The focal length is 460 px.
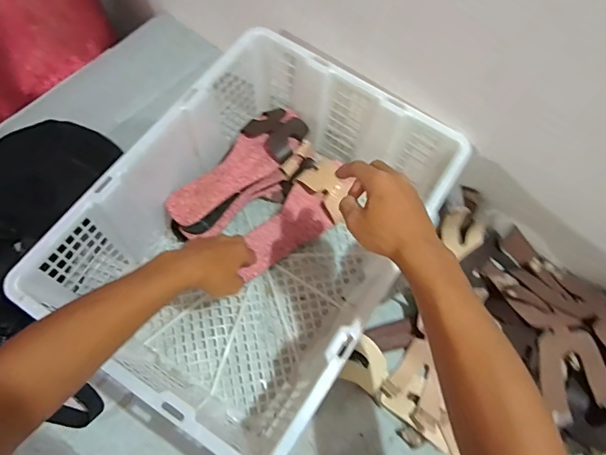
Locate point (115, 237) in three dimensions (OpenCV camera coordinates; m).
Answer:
(-0.248, 0.013, 0.599)

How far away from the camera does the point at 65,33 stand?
0.816 meters

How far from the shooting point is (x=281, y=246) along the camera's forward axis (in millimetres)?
665

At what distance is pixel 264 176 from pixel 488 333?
411 millimetres

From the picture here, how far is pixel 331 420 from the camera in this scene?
1.970 feet

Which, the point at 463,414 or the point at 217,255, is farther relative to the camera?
the point at 217,255

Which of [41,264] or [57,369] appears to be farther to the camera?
[41,264]

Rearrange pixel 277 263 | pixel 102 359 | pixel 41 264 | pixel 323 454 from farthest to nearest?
pixel 277 263 → pixel 323 454 → pixel 41 264 → pixel 102 359

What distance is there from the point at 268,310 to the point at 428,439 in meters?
0.272

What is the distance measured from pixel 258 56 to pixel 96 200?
310 millimetres

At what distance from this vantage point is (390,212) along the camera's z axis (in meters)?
0.425

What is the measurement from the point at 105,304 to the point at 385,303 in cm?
39.4

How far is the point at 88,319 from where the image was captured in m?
0.392

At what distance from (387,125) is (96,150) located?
1.424ft

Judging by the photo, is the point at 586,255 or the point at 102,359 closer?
the point at 102,359

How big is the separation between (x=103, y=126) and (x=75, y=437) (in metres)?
0.473

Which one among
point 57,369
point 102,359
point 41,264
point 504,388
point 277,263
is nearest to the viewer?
point 504,388

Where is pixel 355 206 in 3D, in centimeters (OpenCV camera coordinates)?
(5.2, -2.0, 45.3)

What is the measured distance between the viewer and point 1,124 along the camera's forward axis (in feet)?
2.445

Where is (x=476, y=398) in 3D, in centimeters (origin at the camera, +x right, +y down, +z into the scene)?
(12.6, 12.5, 33.0)

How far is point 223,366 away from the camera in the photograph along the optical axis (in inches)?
24.08

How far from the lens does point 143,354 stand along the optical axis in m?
0.613

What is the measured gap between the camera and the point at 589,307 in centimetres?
58.2
